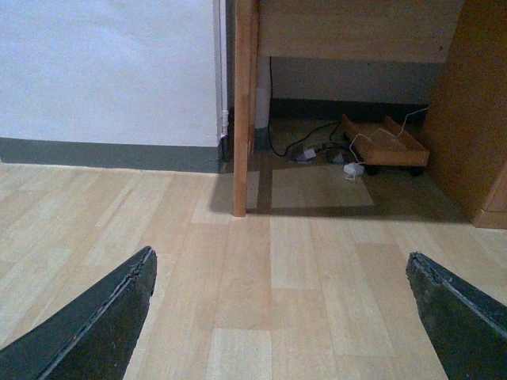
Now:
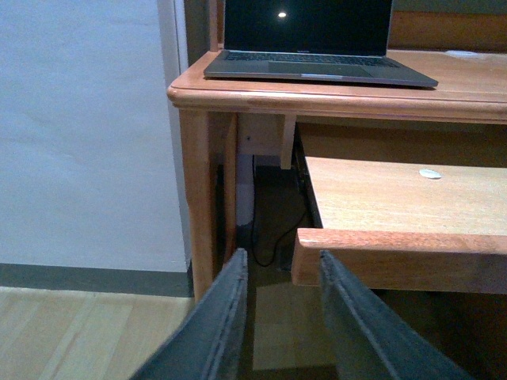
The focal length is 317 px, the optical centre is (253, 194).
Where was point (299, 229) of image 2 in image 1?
moved
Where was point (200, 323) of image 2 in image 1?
on the gripper
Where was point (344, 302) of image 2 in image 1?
on the gripper
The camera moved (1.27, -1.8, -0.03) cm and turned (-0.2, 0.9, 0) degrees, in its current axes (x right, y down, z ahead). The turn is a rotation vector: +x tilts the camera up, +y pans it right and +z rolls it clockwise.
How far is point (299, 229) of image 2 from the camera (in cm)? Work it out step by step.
In image 1: it moved, so can't triangulate
Depth by eye ≈ 24.1 cm
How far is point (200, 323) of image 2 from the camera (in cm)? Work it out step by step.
In image 1: it moves with the camera, so can't triangulate
Depth by eye ≈ 6.7 cm
